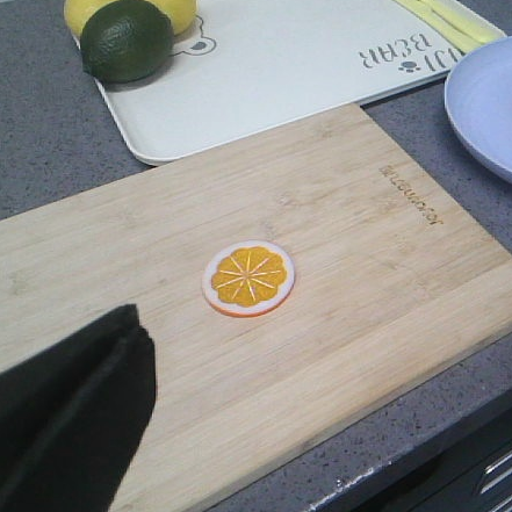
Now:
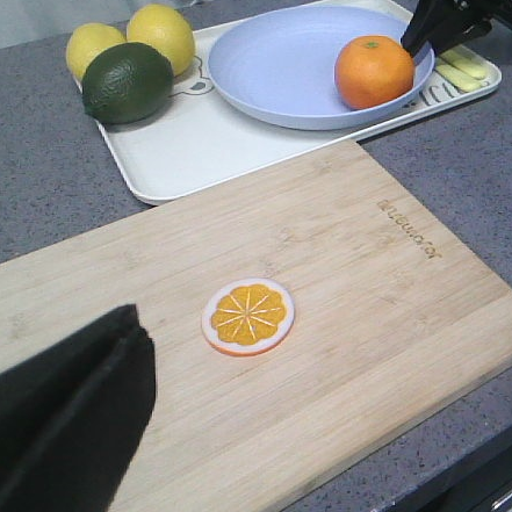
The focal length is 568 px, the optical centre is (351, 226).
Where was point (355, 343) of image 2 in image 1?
[355, 306]
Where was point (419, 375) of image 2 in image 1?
[418, 339]
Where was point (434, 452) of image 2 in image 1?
[431, 414]
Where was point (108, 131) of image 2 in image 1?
[107, 90]
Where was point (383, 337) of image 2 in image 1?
[383, 301]
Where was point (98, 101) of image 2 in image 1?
[97, 59]
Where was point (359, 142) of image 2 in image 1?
[362, 106]
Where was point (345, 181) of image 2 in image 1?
[347, 146]
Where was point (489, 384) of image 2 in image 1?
[487, 350]
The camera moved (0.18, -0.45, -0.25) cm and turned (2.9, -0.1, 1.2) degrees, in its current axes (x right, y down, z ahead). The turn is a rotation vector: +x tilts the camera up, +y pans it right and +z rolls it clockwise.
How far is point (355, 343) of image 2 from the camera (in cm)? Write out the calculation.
In image 1: (355, 306)
Lens distortion: small
Without the rotation = (355, 306) rotated by (-2.9, 0.1, -1.2) degrees = (358, 335)
Parallax in y = 335 - 343 = -8 px, too small to triangulate
Estimated depth ≈ 34.7 cm
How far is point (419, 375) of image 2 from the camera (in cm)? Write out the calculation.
In image 1: (418, 339)
Lens distortion: small
Without the rotation = (418, 339) rotated by (-2.9, 0.1, -1.2) degrees = (422, 368)
Parallax in y = 368 - 375 = -7 px, too small to triangulate
Estimated depth ≈ 33.0 cm
